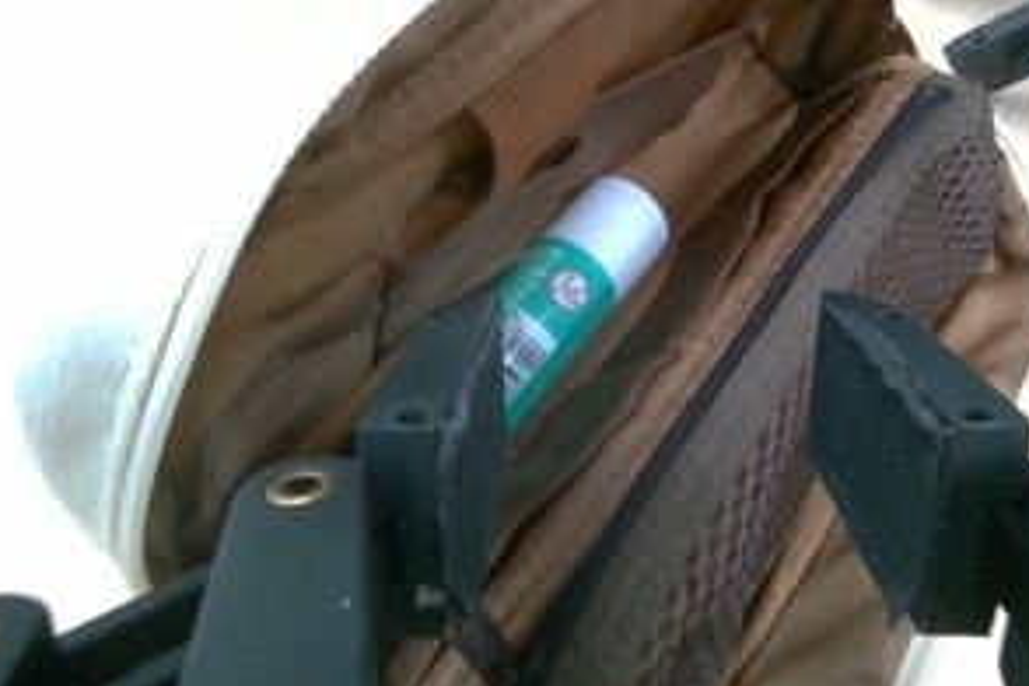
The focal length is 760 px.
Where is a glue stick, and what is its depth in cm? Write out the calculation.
Location: (579, 271)
Edges: (521, 263), (597, 325)
Span in the image = sqrt((597 - 521)^2 + (325 - 263)^2) = 98 px
True span ≈ 2.2 cm
Distance from the camera = focal length * true span / span in the image = 760 * 2.2 / 98 = 17.1 cm
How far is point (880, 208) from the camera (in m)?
0.165
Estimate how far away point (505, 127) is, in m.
0.102
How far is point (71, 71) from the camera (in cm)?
23.9
